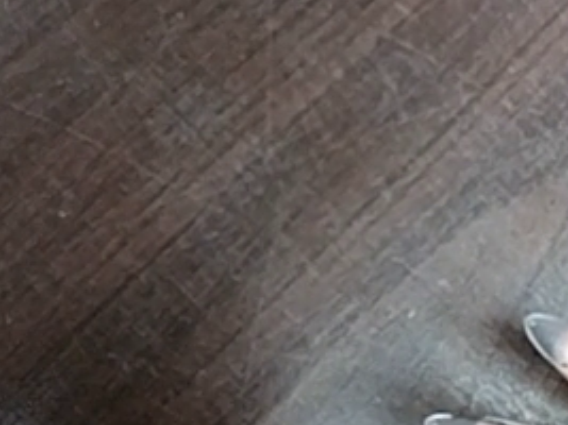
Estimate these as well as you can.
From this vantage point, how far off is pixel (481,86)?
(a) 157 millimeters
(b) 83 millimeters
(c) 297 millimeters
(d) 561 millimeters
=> (a)
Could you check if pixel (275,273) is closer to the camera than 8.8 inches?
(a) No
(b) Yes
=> (b)
